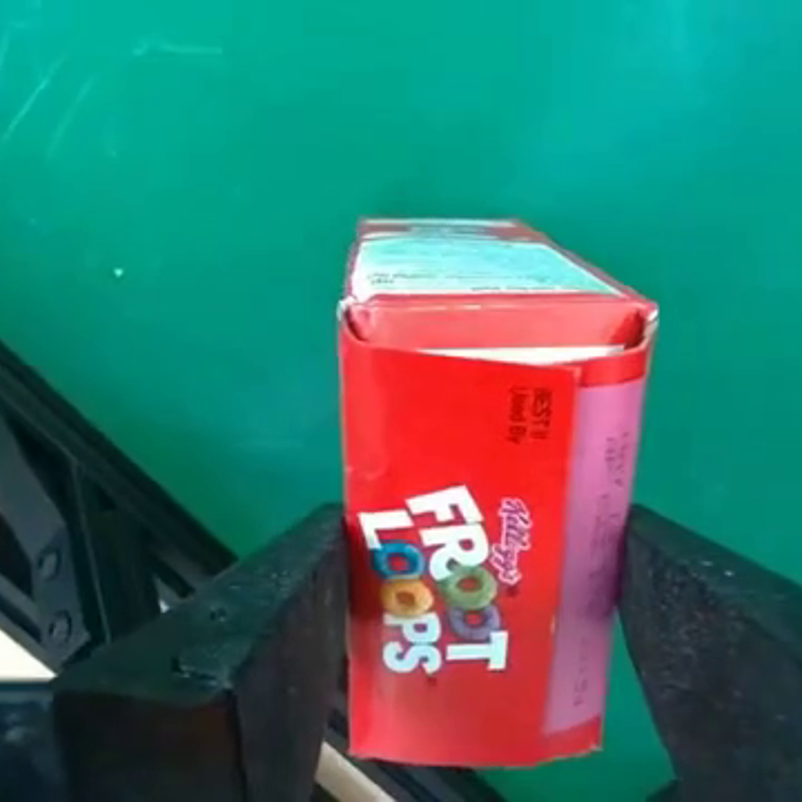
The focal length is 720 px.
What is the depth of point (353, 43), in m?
0.192
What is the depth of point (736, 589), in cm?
7.6
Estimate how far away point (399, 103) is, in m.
0.197
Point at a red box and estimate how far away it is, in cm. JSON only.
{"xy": [495, 337], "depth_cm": 9.0}
